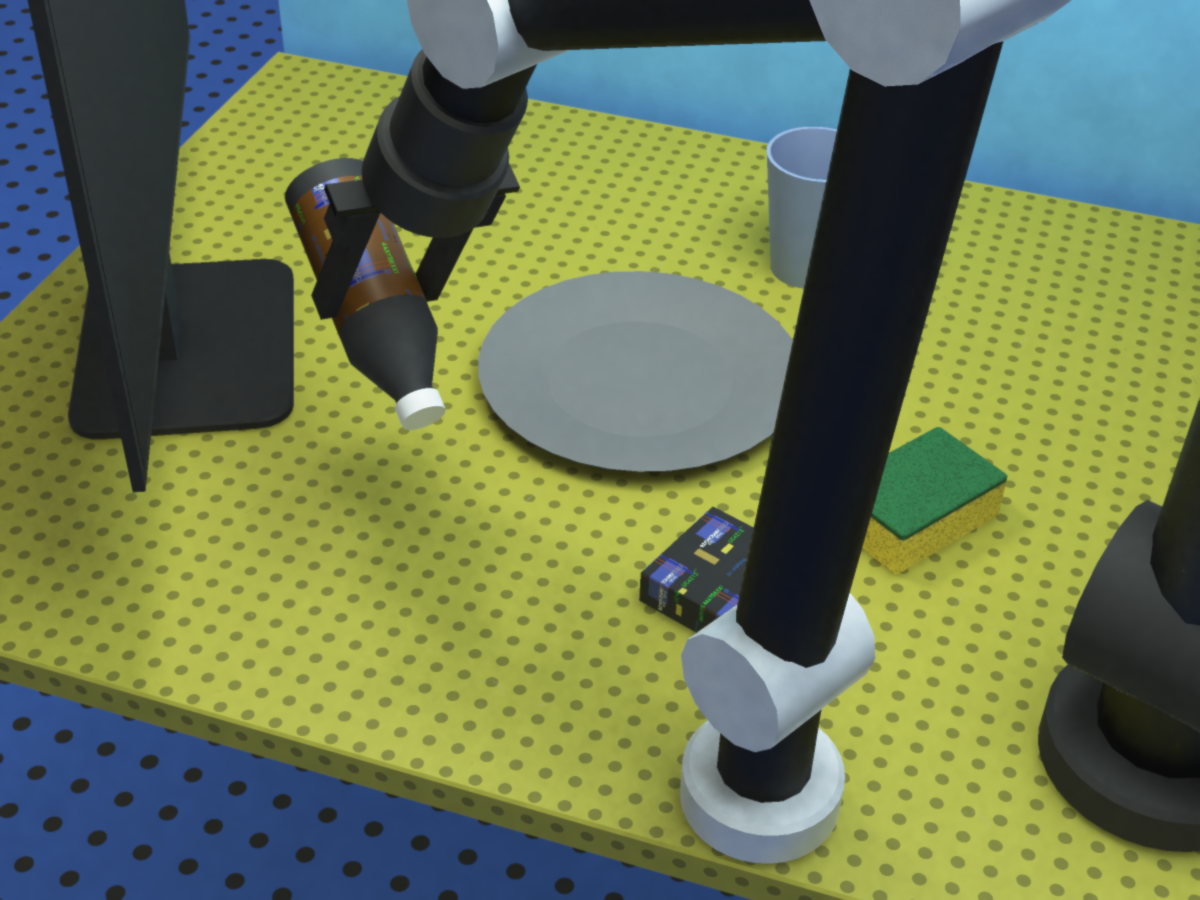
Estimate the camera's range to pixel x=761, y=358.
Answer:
Estimated at 53.5 inches.
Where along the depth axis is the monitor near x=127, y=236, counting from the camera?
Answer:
Around 41.9 inches.
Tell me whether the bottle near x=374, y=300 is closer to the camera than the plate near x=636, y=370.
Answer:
Yes
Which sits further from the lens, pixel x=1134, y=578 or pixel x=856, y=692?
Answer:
That would be pixel x=856, y=692.
